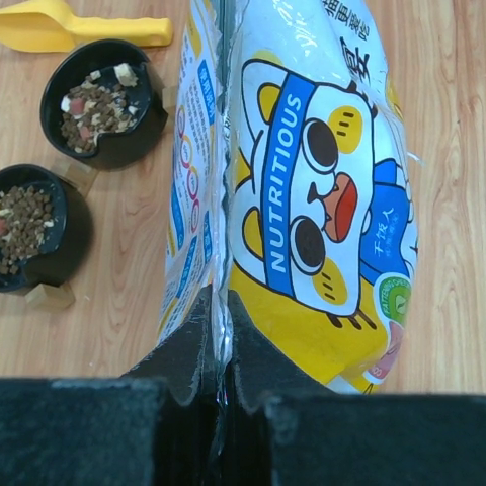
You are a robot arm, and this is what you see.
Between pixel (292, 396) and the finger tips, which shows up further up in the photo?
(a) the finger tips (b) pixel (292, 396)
a

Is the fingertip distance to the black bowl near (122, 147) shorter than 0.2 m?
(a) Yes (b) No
b

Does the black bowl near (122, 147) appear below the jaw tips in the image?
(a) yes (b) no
b

